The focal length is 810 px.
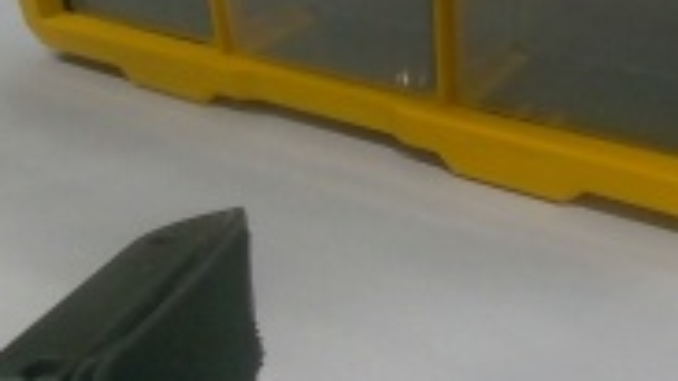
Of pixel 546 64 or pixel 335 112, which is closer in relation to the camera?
pixel 546 64

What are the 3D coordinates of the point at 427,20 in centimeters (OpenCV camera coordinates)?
(3.6, -6.7, 31.6)

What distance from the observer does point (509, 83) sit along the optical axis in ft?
1.00

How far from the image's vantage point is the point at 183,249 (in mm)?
91

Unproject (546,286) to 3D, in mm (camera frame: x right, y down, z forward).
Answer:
(69, 32, 261)

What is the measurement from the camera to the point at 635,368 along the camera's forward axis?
0.735 ft

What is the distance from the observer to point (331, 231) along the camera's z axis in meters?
0.30

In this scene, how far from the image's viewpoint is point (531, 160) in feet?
0.98

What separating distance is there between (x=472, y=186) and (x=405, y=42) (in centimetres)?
6.5

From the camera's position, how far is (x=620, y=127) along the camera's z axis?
284 millimetres

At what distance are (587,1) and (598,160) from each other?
0.06 meters

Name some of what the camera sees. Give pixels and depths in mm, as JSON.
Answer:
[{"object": "organizer", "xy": [605, 168], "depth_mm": 280}]

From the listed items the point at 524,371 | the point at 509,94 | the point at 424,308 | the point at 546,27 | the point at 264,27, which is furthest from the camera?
the point at 264,27

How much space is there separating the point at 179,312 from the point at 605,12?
22.6 centimetres

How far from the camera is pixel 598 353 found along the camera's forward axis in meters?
0.23

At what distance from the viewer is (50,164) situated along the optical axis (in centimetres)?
37.1

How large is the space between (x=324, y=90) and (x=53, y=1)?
18.2 cm

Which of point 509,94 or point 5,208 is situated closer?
point 509,94
